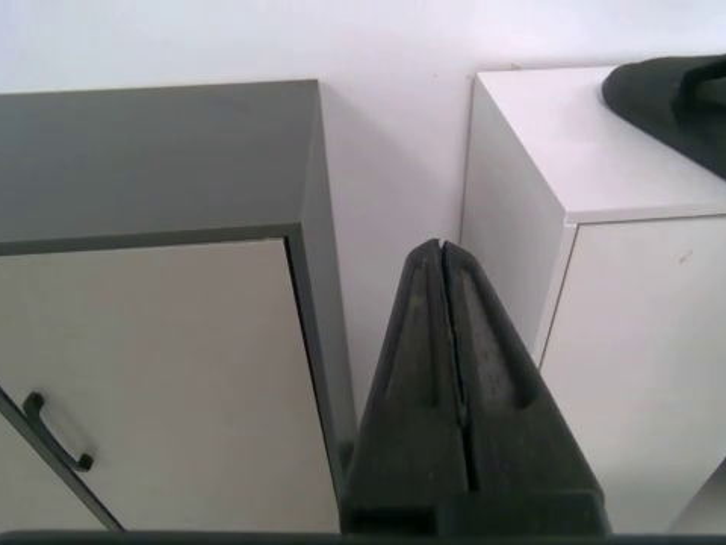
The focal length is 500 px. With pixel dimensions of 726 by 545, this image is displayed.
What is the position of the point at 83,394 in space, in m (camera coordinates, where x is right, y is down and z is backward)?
(-0.222, 0.098, -0.409)

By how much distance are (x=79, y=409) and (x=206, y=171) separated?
0.741 ft

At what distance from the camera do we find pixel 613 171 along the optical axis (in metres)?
0.346

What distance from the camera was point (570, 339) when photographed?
398 mm

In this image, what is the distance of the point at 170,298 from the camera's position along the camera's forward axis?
0.344 meters

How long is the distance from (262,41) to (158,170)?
207 millimetres

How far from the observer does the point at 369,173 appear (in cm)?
59.8

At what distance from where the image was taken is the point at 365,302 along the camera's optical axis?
0.721m

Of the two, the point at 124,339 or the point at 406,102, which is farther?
the point at 406,102

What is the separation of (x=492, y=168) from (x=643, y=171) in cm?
15.6

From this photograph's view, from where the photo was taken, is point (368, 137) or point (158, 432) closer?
point (158, 432)

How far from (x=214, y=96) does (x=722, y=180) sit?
45.0 centimetres

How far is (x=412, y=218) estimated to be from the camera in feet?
2.102

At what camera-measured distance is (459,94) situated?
0.540 metres

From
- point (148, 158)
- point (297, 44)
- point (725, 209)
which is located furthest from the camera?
point (297, 44)

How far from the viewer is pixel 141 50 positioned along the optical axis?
51.3 cm

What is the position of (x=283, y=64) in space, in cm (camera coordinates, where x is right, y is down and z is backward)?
(-8.2, -21.6, -52.2)

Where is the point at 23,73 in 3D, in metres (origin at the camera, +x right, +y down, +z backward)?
(-0.345, -0.203, -0.531)

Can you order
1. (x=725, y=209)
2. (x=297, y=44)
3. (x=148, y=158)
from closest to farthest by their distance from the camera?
(x=725, y=209), (x=148, y=158), (x=297, y=44)

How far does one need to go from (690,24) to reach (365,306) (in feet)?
1.699

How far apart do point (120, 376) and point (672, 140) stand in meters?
0.468

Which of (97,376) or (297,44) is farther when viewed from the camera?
(297,44)

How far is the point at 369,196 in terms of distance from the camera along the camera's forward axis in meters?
0.617
